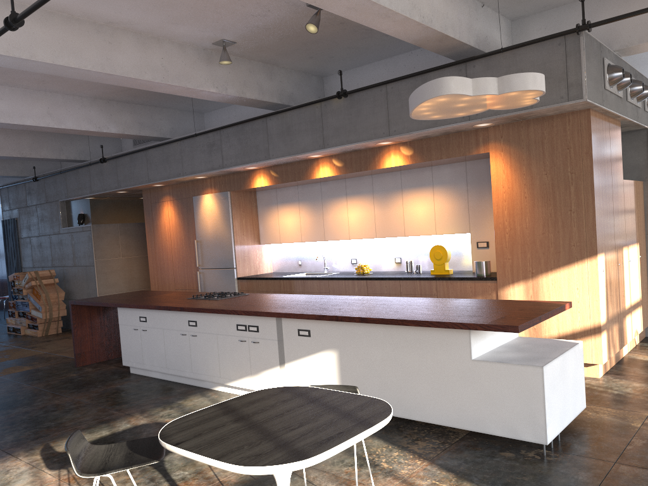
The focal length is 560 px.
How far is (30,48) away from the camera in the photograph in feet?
16.9

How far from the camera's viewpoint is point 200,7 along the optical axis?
5501 millimetres

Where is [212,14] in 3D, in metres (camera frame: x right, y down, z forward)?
(-1.37, -2.44, 5.67)

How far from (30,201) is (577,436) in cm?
1248

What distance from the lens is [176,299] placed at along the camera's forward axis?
23.6ft

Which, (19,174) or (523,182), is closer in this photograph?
(523,182)

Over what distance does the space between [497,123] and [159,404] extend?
468cm

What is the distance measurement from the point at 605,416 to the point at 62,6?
608cm

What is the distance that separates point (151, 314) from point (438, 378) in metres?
4.02

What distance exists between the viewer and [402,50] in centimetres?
732

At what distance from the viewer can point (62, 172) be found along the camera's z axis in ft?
37.1

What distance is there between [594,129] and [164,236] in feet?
24.7

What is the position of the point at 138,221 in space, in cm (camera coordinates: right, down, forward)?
(-447, -71, 1196)

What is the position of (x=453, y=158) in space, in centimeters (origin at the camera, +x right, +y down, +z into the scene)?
(124, -114, 658)

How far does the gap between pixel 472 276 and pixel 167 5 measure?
4291mm

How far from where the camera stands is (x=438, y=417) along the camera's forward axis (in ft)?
14.5

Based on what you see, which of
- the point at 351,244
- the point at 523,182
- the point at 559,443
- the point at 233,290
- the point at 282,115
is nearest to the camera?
the point at 559,443

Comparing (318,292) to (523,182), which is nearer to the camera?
(523,182)

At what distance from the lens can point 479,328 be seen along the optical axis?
4010 millimetres

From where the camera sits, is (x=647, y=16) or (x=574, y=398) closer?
(x=574, y=398)

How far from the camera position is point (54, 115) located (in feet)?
26.6

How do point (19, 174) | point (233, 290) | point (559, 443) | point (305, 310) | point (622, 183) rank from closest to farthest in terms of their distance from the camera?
point (559, 443) → point (305, 310) → point (622, 183) → point (233, 290) → point (19, 174)

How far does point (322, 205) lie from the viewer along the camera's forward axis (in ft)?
28.0
